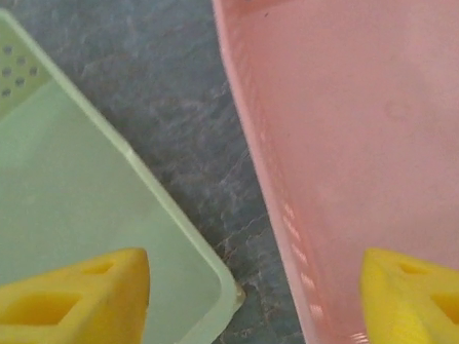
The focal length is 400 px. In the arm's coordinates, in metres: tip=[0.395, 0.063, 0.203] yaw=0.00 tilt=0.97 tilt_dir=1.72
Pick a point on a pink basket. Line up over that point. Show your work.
Pink basket: pixel (400, 52)
Spot straight below the gripper: (301, 298)
Error right in the picture ≈ 0.082 m
Error up in the picture ≈ 0.185 m
Picture right, in the arm's axes = (cos(yaw), sin(yaw)) = (cos(0.00), sin(0.00)) = (1.000, 0.000)
Picture up, in the arm's axes = (-sin(yaw), cos(yaw)) = (0.000, 1.000)
Move = error right × picture right + error up × picture up = 0.082 × (1.000, 0.000) + 0.185 × (0.000, 1.000) = (0.082, 0.185) m
Target = tip + move = (0.395, 0.063) + (0.082, 0.185) = (0.477, 0.248) m
Length of the move = √(0.082² + 0.185²) = 0.202 m
Lined up to begin with (within 0.02 m)? 0.202 ≥ 0.02, so no
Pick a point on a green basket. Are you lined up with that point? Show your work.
Green basket: pixel (34, 188)
Spot straight below the gripper: (301, 298)
Error right in the picture ≈ -0.224 m
Error up in the picture ≈ 0.090 m
Picture right, in the arm's axes = (cos(yaw), sin(yaw)) = (cos(0.00), sin(0.00)) = (1.000, 0.000)
Picture up, in the arm's axes = (-sin(yaw), cos(yaw)) = (0.000, 1.000)
Move = error right × picture right + error up × picture up = -0.224 × (1.000, 0.000) + 0.090 × (0.000, 1.000) = (-0.224, 0.090) m
Target = tip + move = (0.395, 0.063) + (-0.224, 0.090) = (0.171, 0.153) m
Length of the move = √((-0.224)² + 0.090²) = 0.241 m
Lined up (within 0.02 m)? 0.241 ≥ 0.02, so no
